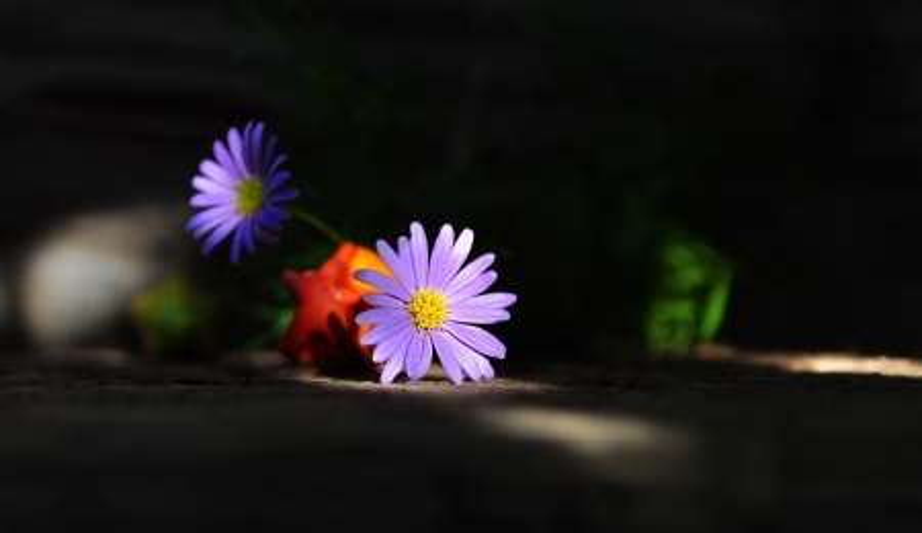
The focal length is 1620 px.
[request] Looking at this photo, would you say the purple daisy flower at pixel 433,308 is nearer to the camera than the pale blurred stone?
1) No
2) Yes
[reply] 2
[request] Is the spot at 13,454 farther from the camera than the spot at 406,337, or is it the other way around?
1) the spot at 13,454
2) the spot at 406,337
[reply] 2
[request] camera to the spot at 548,273 distance pls
1) 67.9 cm
2) 10.0 cm
3) 18.9 cm
4) 35.8 cm
[reply] 4
[request] Now find how far the spot at 240,162 is from the purple daisy flower at pixel 433,308.
1) 11.0 cm
2) 43.7 cm
3) 21.9 cm
4) 5.5 cm
[reply] 4
